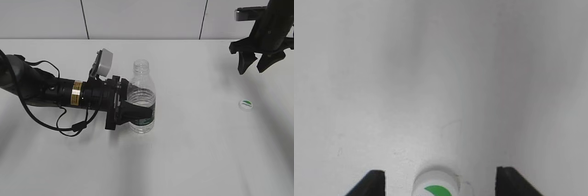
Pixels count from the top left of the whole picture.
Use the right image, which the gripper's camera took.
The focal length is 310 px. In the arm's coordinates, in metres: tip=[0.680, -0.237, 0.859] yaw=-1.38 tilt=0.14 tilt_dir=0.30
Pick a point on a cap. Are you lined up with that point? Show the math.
Cap: at (435, 195)
Going straight down, the gripper lands at: (441, 127)
Gap right in the image ~ -0.004 m
Gap up in the image ~ -0.041 m
Image right, in the arm's axes = (cos(yaw), sin(yaw)) = (cos(-1.38), sin(-1.38)) = (0.190, -0.982)
Image up, in the arm's axes = (-sin(yaw), cos(yaw)) = (0.982, 0.190)
Move = gap right * image right + gap up * image up = -0.004 * (0.190, -0.982) + (-0.041) * (0.982, 0.190) = (-0.041, -0.004) m
New position = tip + move = (0.680, -0.237) + (-0.041, -0.004) = (0.639, -0.241) m
Distance to move = sqrt((-0.041)**2 + (-0.004)**2) = 0.041 m
Lined up (within 0.02 m)? 0.041 >= 0.02, so no
